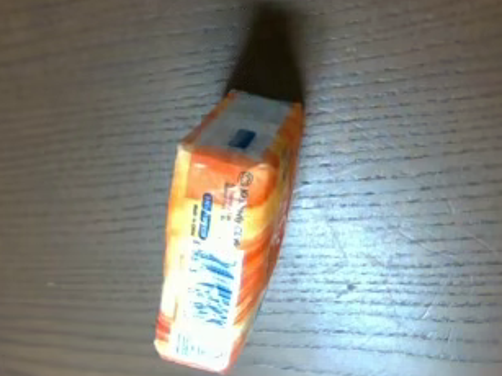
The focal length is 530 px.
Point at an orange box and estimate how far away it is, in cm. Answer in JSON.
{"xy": [237, 154], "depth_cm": 13.3}
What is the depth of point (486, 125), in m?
0.166
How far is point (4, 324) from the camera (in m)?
0.250
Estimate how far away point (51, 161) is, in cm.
20.3
